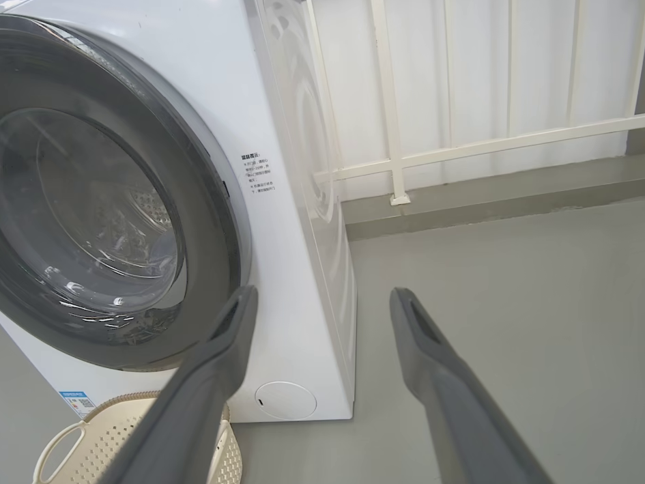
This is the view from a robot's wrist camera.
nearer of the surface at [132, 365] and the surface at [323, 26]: surface at [132, 365]
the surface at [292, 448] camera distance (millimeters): 547
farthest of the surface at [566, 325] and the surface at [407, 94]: surface at [407, 94]
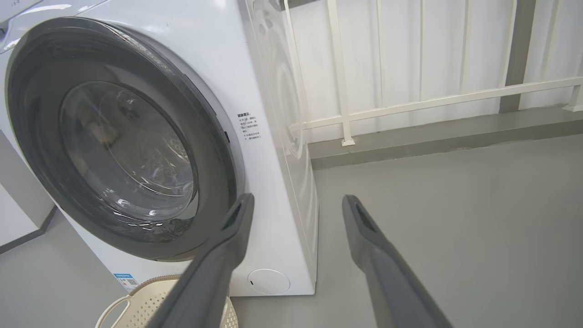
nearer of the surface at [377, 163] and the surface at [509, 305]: surface at [509, 305]
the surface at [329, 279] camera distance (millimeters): 577
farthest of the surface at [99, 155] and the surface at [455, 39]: surface at [455, 39]
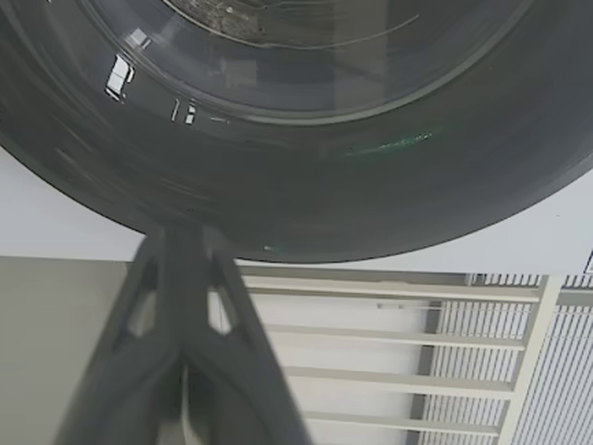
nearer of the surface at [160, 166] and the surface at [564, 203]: surface at [160, 166]
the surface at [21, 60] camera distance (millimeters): 352
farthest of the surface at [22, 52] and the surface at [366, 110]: surface at [366, 110]
